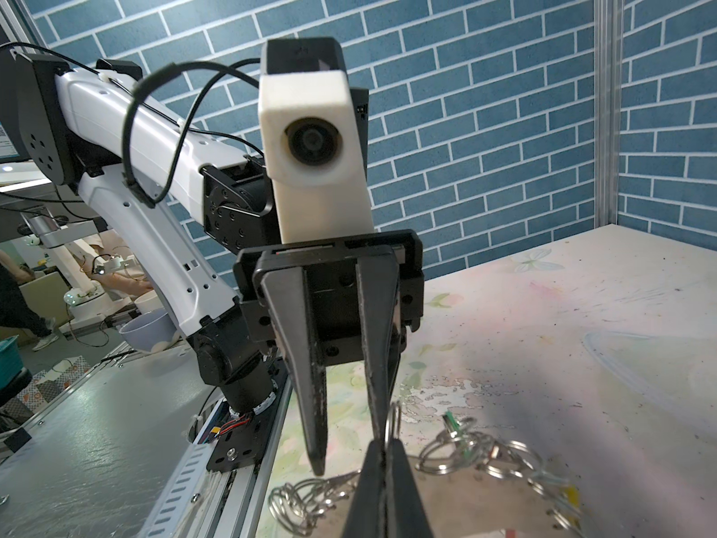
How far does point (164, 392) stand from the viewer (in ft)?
1.928

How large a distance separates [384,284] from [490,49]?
0.660 meters

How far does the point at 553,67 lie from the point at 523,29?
0.305ft

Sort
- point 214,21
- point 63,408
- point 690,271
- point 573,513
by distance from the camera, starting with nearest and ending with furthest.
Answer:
point 573,513
point 690,271
point 214,21
point 63,408

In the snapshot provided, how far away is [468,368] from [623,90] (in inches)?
24.72

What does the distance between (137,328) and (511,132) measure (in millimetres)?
982

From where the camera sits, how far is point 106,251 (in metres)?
0.996

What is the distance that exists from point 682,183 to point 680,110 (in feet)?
0.379

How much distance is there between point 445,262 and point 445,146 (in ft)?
0.805

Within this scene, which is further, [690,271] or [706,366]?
[690,271]

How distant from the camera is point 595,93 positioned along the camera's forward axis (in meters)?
0.612

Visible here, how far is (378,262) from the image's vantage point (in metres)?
0.142

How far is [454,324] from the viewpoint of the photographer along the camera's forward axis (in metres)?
0.490

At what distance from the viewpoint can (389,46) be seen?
1.930ft

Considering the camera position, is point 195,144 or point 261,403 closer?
point 195,144

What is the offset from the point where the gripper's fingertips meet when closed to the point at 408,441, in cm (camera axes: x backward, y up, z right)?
(-23.2, -12.5, 5.0)

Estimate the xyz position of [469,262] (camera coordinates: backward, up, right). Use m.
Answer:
(-0.726, 0.014, 0.276)

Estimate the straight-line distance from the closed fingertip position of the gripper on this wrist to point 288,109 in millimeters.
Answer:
104

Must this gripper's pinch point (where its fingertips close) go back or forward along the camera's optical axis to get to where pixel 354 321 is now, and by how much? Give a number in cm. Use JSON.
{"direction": "forward", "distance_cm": 6.3}

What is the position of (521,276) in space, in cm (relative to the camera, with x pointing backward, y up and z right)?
(-56.0, -1.5, 31.5)

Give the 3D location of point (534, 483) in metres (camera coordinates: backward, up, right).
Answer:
(-0.240, -0.172, 0.151)

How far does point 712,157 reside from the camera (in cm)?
44.8

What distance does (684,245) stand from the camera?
0.487 m

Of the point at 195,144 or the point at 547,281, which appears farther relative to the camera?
the point at 547,281

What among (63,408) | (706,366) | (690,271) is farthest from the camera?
(63,408)

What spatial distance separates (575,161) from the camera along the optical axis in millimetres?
655

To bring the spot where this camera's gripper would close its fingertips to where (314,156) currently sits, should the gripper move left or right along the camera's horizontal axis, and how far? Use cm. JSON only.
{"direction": "left", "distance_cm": 2.1}
